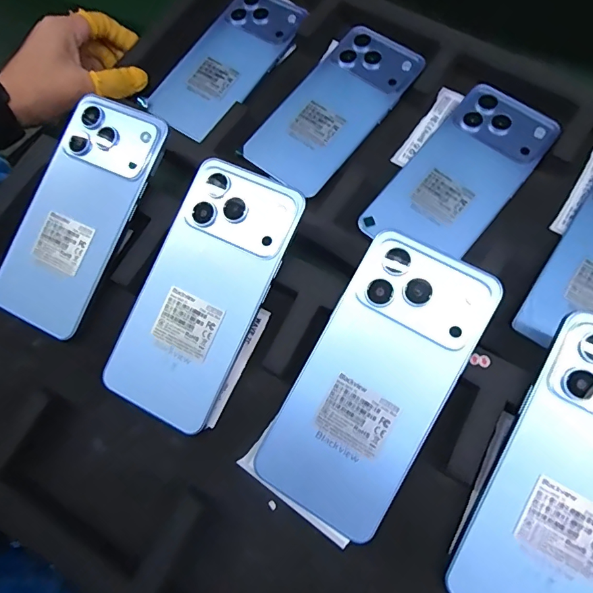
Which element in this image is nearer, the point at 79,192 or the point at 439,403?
the point at 439,403

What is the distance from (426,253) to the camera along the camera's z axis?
0.827 feet

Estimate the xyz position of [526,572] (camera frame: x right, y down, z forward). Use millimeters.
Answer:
(115, 138, 232)

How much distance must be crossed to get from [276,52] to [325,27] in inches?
1.87

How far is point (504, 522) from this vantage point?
235mm

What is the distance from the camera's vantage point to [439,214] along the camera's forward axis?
0.33 m

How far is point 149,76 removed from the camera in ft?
1.21

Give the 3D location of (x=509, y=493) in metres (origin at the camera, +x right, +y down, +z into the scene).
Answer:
(0.109, 0.101, 0.236)

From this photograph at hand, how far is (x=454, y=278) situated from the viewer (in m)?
0.25

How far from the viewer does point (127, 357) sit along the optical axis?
278mm

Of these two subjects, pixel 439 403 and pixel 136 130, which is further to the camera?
pixel 136 130

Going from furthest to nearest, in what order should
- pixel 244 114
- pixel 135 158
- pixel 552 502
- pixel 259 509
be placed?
pixel 244 114
pixel 135 158
pixel 259 509
pixel 552 502

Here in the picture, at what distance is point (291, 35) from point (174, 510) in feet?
1.26

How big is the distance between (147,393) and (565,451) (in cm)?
23.6

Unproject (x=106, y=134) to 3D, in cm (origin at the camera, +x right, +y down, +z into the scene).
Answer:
(-13.3, -11.3, 29.3)

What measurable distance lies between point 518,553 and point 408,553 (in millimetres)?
54

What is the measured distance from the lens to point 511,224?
1.066 ft

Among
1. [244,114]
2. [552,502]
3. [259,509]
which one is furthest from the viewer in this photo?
[244,114]

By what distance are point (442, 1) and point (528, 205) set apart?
55.9 cm

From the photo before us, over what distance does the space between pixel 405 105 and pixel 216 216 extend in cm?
19.8

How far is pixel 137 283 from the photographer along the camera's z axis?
0.28 metres

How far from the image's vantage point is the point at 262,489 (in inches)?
10.35

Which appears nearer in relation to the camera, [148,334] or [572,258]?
[148,334]
